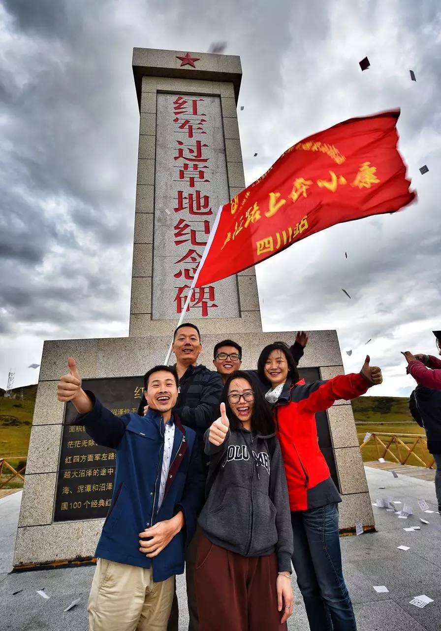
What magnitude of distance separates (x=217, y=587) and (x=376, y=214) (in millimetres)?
3098

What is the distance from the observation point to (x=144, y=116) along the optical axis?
24.9ft

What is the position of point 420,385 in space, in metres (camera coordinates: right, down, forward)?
(2.68, 0.93, 4.09)

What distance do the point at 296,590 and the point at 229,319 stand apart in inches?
161

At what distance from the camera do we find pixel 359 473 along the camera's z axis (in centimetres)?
455

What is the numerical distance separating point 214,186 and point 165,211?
1379 mm

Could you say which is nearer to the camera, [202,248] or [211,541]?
[211,541]

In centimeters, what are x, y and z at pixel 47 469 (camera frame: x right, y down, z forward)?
(-238, 211, 420)

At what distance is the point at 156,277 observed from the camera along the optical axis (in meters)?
6.26

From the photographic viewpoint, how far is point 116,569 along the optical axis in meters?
1.68

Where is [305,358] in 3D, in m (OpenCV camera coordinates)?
(1.41, 0.71, 5.07)

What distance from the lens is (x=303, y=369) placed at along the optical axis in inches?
198

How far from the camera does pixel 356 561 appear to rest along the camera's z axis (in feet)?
11.6

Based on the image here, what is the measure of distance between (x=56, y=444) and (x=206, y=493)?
3315 millimetres

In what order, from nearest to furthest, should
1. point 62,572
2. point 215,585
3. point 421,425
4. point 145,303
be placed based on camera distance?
point 215,585 → point 62,572 → point 421,425 → point 145,303

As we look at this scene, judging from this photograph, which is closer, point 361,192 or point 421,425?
point 361,192

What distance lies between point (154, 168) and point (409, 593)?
807cm

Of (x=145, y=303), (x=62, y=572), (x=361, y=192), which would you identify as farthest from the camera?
(x=145, y=303)

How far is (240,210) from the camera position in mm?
3643

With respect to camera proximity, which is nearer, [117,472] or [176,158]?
[117,472]

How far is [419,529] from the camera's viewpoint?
14.1ft

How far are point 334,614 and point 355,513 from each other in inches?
114

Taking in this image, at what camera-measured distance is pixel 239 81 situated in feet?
27.5
